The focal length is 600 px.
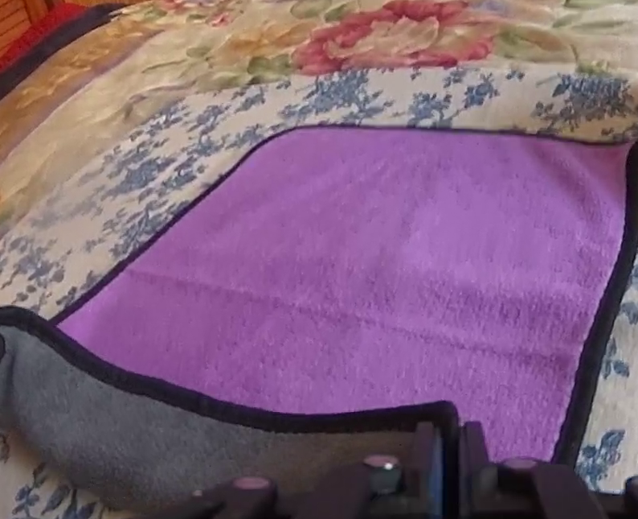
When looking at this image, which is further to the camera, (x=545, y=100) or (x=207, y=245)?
(x=545, y=100)

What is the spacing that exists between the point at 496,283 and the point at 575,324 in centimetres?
4.5

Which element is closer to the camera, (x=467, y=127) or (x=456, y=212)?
(x=456, y=212)

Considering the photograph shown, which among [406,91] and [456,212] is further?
[406,91]

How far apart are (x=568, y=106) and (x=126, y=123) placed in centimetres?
48.8

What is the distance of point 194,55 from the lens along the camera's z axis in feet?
2.643

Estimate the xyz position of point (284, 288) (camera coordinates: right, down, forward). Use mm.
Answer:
(-18, 14, 302)

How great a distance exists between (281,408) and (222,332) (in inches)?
2.47

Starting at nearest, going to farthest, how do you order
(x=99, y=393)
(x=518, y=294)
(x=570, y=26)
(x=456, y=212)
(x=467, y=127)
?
1. (x=99, y=393)
2. (x=518, y=294)
3. (x=456, y=212)
4. (x=467, y=127)
5. (x=570, y=26)

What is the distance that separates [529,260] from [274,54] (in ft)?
1.776

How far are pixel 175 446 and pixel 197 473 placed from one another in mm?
13

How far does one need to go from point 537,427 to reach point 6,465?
0.828 feet

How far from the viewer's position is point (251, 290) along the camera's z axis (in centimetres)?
30.8

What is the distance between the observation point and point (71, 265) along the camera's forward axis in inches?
15.70

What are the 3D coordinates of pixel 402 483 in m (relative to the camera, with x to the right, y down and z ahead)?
(0.013, 0.037, 0.094)

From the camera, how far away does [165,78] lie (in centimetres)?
75.8

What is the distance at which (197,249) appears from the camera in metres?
0.356

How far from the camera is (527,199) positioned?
311 mm

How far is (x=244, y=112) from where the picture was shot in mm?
538

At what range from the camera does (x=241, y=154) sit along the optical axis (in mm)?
461

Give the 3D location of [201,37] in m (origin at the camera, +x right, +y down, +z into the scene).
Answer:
(-0.191, -0.335, 0.858)

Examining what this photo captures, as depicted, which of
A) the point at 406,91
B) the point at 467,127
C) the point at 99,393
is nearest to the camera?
the point at 99,393

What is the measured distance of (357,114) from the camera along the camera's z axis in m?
0.467
